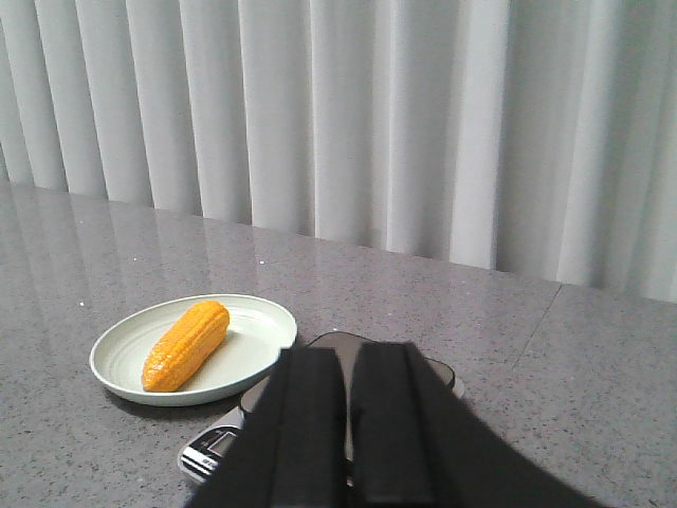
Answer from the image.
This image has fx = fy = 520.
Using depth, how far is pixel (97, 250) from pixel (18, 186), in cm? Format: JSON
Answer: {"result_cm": 65.6}
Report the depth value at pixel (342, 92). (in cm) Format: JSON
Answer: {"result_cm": 80.6}
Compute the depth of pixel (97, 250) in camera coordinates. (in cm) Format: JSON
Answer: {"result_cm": 87.0}
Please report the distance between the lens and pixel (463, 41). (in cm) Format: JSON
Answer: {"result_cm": 69.2}
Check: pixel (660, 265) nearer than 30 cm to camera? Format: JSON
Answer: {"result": false}
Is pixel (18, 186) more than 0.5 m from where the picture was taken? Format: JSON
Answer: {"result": true}
